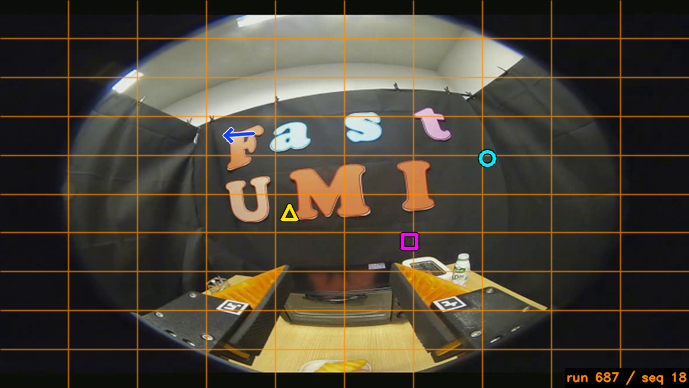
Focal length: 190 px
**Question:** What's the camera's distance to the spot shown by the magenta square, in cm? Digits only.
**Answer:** 89.2

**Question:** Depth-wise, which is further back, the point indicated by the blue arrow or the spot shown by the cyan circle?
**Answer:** point indicated by the blue arrow

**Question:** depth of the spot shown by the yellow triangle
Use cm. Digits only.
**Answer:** 94.1

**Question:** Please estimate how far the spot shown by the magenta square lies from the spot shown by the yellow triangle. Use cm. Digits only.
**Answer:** 63.0

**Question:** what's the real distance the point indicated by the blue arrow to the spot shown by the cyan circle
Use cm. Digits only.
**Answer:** 162.2

